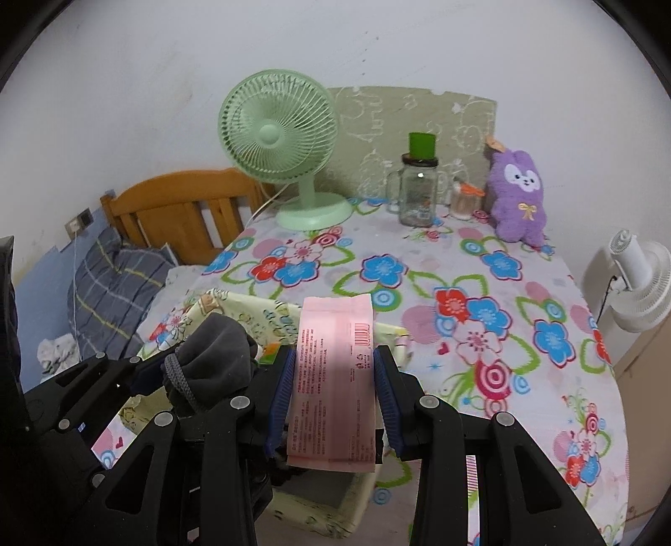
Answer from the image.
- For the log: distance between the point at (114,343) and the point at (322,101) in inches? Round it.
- 35 in
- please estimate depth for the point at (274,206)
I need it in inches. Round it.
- 25 in
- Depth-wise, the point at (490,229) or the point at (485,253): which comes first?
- the point at (485,253)
